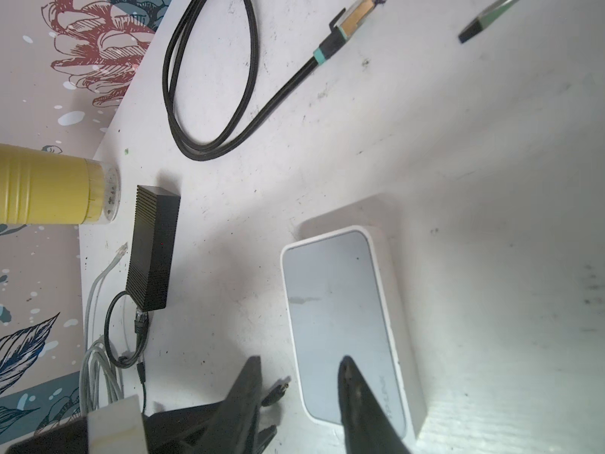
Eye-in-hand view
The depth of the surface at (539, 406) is 110 millimeters.
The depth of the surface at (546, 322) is 109 millimeters.
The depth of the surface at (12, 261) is 605 millimeters.
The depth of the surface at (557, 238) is 107 millimeters.
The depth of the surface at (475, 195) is 125 millimeters.
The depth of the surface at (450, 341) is 131 millimeters.
